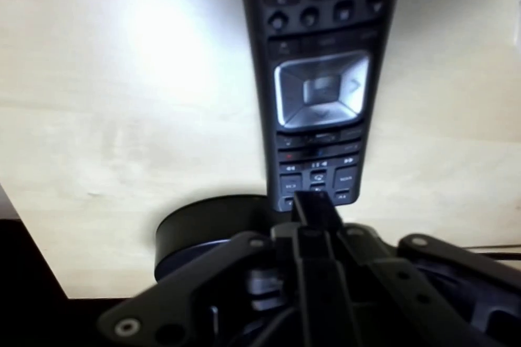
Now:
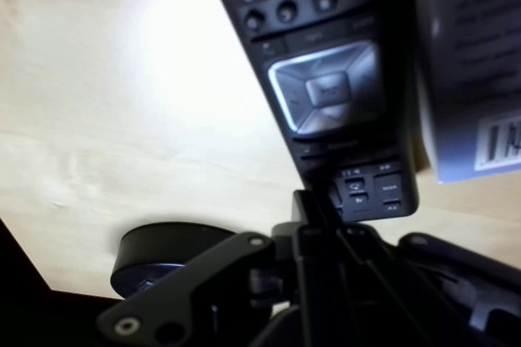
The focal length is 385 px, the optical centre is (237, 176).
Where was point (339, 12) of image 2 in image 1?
moved
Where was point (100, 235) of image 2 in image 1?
[135, 225]
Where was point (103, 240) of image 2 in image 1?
[138, 230]
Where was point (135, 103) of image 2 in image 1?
[204, 52]
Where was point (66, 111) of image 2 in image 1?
[122, 71]
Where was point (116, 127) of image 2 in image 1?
[177, 86]
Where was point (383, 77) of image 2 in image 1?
moved
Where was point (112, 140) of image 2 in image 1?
[170, 103]
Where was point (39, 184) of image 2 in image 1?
[74, 170]
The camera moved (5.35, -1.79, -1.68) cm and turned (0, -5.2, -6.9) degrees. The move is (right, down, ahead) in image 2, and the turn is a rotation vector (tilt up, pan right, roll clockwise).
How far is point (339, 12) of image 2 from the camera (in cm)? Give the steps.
Same point in image 1: it moved, so can't triangulate
Depth ≈ 10.8 cm
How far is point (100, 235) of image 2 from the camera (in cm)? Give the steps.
Same point in image 1: (135, 225)
Lens distortion: small
Without the rotation = (135, 225) rotated by (0, 5.2, 6.9) degrees = (167, 214)
Parallax in x = 167 − 100 = 67 px
Pixels from centre = 167 − 237 = -70 px
Depth = (focal length × move right − pixels from centre × move ahead) / parallax = (385 × 5.35 − (-70) × (-1.68)) / 67 = (2059.75 − 117.6) / 67 = 1942.15 / 67 = 29.0 cm
